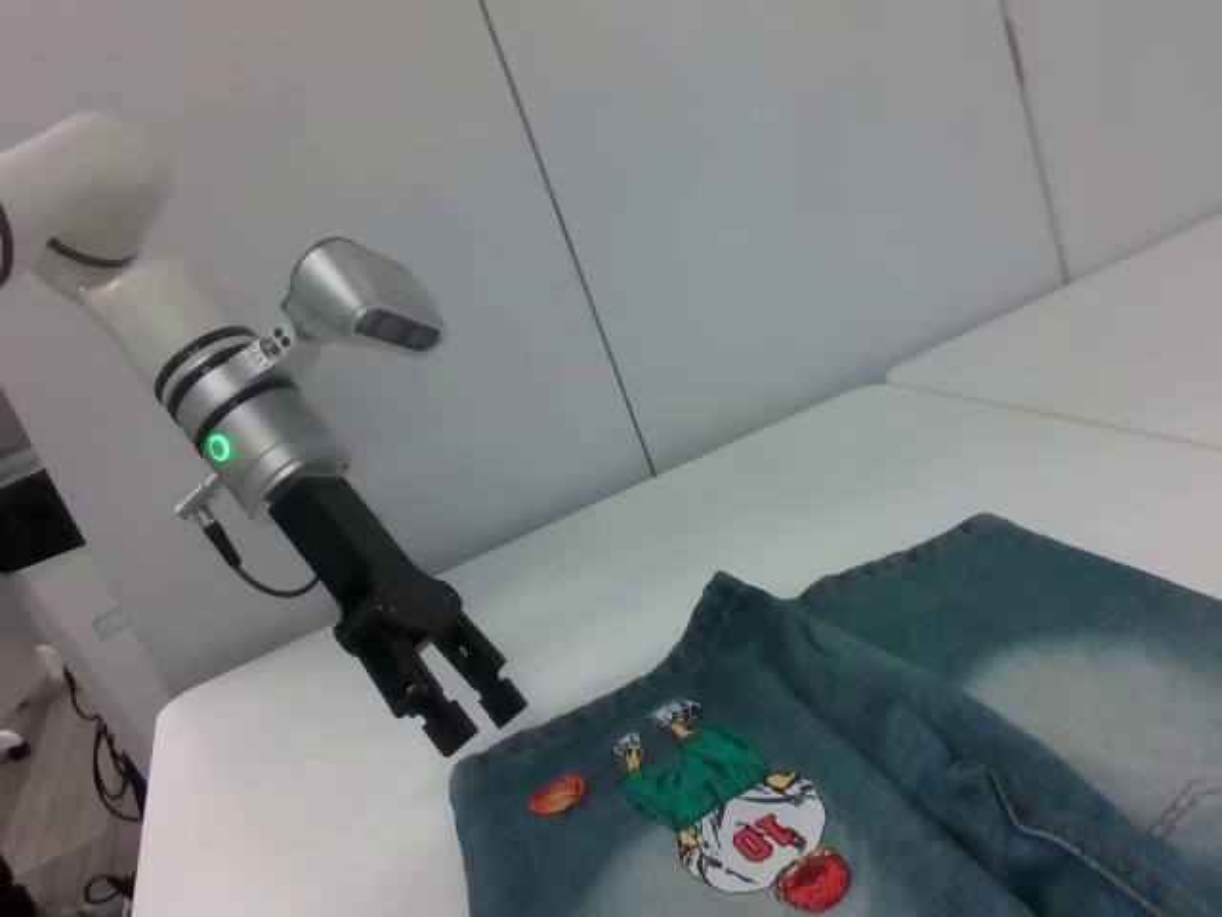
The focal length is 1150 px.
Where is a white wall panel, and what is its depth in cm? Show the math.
Location: (764, 230)
Edge pixels: (573, 236), (1014, 78)
Size in the image = sqrt((1014 - 573)^2 + (236 - 78)^2) = 468 px
Physical size: about 36.6 cm
Distance = focal length * physical size / size in the image = 1150 * 36.6 / 468 = 89.9 cm
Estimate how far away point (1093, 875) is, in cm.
33.9
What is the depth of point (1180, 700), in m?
0.433
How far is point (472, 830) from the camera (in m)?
0.517
